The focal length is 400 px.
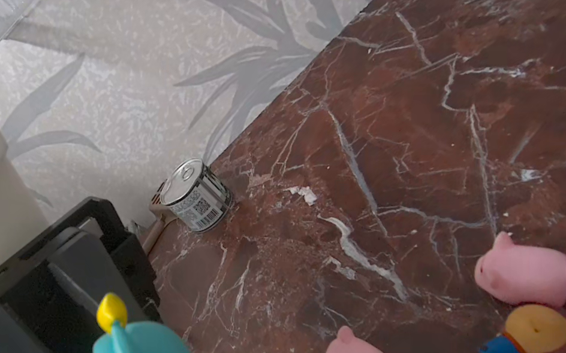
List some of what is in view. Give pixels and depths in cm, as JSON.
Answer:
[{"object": "fallen yellow-hooded figurine", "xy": [527, 338], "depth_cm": 25.2}]

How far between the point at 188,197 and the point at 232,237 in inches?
2.85

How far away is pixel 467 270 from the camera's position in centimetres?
31.9

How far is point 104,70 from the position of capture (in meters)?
0.589

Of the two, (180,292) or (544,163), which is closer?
(544,163)

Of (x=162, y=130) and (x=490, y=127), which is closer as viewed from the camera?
(x=490, y=127)

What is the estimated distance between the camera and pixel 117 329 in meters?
0.088

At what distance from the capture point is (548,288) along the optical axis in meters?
0.270

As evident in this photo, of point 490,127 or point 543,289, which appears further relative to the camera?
point 490,127

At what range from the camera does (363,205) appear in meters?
0.409

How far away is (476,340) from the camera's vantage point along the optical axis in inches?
11.29

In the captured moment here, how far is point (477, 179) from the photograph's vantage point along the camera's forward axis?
1.194 feet

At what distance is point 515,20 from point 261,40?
33.5 centimetres

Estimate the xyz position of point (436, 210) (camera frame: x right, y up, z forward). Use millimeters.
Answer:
(111, -26, 365)

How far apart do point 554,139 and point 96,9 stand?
1.776 feet

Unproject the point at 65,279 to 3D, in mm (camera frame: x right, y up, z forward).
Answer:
(-79, -36, 133)

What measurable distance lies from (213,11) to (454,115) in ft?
1.248

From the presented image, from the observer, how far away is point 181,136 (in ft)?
2.213
